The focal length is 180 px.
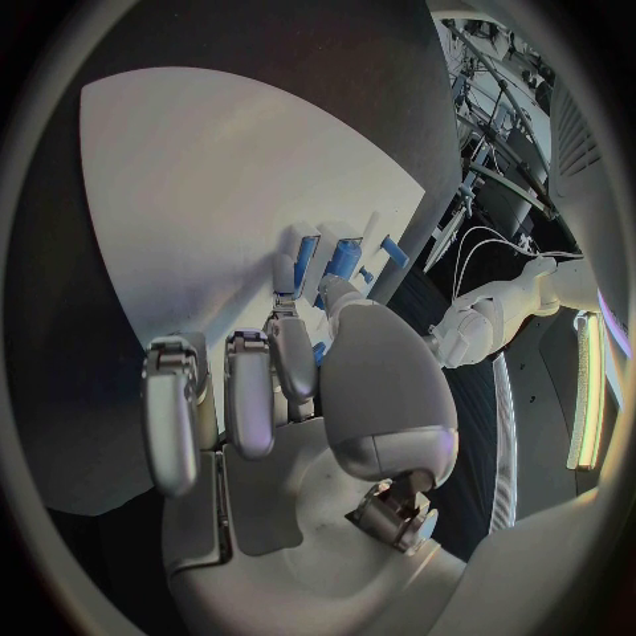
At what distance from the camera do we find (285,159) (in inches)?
3.20

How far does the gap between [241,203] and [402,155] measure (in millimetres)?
171

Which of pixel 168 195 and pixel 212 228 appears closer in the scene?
pixel 168 195

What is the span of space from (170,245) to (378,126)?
15.4cm

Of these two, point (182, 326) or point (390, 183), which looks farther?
point (390, 183)

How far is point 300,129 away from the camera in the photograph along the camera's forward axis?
0.07 m

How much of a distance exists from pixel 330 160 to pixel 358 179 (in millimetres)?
39

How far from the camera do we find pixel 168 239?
0.06 metres

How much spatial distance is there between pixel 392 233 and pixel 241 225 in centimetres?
24.0

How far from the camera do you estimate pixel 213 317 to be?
0.12 metres

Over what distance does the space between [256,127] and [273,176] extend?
0.080ft

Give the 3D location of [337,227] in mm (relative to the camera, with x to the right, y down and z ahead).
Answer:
(20, -60, 141)

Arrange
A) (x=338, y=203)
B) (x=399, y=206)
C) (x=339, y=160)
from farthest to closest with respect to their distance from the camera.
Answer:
(x=399, y=206), (x=338, y=203), (x=339, y=160)

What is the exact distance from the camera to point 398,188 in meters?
0.18

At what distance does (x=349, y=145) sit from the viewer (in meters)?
0.10

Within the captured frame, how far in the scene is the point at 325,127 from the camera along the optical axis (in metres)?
0.08

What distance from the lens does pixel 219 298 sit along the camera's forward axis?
0.358 feet

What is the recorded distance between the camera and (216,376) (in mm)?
159

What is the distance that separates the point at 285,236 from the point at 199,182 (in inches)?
2.56

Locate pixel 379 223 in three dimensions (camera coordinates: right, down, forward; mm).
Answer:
(79, -90, 194)

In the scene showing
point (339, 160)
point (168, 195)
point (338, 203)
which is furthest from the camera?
point (338, 203)

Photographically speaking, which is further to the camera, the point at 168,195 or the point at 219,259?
the point at 219,259

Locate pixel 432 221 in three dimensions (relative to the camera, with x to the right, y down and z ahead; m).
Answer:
(0.363, -0.233, 0.442)
